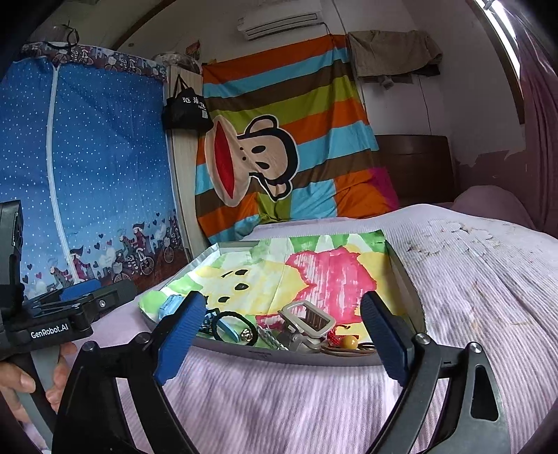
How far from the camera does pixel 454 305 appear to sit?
18.3cm

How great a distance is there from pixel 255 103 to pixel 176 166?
776 millimetres

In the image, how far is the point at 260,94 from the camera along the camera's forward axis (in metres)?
1.396

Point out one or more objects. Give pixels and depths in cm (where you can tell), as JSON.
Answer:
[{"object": "amber bead", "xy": [351, 342], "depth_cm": 17.3}, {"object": "light blue watch", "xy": [171, 306]}, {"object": "chain", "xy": [270, 339]}, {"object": "black braided bracelet", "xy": [232, 328]}, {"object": "grey hair clip", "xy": [307, 325], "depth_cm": 20.2}, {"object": "shallow silver tray", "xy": [289, 356], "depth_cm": 17.6}]

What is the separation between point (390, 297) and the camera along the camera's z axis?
0.835ft

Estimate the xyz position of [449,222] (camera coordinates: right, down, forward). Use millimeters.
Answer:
(346, -27, 337)

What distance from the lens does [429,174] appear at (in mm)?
1264

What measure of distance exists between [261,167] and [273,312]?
1.271m

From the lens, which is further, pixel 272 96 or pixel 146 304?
pixel 272 96

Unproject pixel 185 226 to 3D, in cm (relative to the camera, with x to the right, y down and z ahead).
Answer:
(-62.2, -6.2, 131.4)

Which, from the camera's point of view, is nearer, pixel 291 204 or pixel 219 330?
pixel 219 330

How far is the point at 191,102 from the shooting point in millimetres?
1056

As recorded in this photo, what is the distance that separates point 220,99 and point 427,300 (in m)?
1.769

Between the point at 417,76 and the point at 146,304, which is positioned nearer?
the point at 146,304

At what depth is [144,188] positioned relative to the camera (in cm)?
91.4

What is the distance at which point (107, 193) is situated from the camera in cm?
70.4

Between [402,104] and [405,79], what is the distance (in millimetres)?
246

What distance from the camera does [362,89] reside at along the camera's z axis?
51.17 inches
